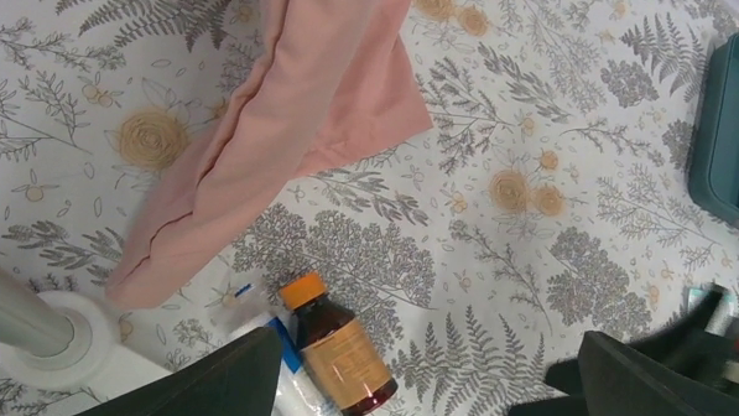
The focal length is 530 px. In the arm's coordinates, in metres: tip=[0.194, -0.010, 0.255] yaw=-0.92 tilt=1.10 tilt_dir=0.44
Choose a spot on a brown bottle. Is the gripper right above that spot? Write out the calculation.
Brown bottle: pixel (347, 367)
Where the gripper would land: (308, 358)
Error right in the image ≈ 0.024 m
Error up in the image ≈ -0.005 m
Image right, in the arm's axes = (cos(yaw), sin(yaw)) = (cos(-0.92), sin(-0.92)) = (0.606, -0.796)
Image up, in the arm's axes = (-sin(yaw), cos(yaw)) = (0.796, 0.606)
Move = error right · image right + error up · image up = 0.024 · (0.606, -0.796) + (-0.005) · (0.796, 0.606) = (0.011, -0.022) m
New position = tip + move = (0.194, -0.010) + (0.011, -0.022) = (0.205, -0.032) m
Length of the move = √(0.011² + (-0.022)²) = 0.025 m
Lined up (within 0.02 m)? 0.025 ≥ 0.02, so no
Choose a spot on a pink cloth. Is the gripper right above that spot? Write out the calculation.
Pink cloth: pixel (326, 105)
Where the gripper would land: (308, 358)
Error right in the image ≈ -0.020 m (measured in the arm's xy plane; from this camera angle, the point appears right of the landing spot)
Error up in the image ≈ 0.101 m
Image right, in the arm's axes = (cos(yaw), sin(yaw)) = (cos(-0.92), sin(-0.92)) = (0.606, -0.796)
Image up, in the arm's axes = (-sin(yaw), cos(yaw)) = (0.796, 0.606)
Move = error right · image right + error up · image up = -0.020 · (0.606, -0.796) + 0.101 · (0.796, 0.606) = (0.068, 0.077) m
New position = tip + move = (0.194, -0.010) + (0.068, 0.077) = (0.262, 0.067) m
Length of the move = √(0.068² + 0.077²) = 0.103 m
Lined up (within 0.02 m)? 0.103 ≥ 0.02, so no
